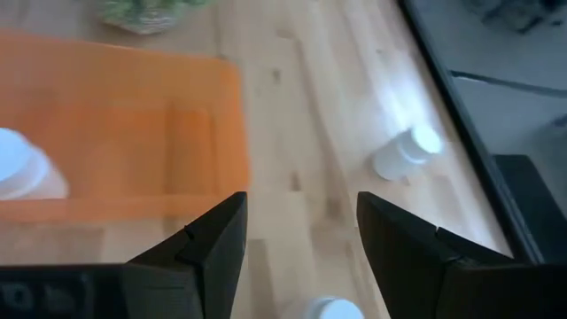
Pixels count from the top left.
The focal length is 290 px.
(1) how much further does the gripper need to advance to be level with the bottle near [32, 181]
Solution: 2.5 inches
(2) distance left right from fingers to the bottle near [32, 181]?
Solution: 6.5 inches to the left
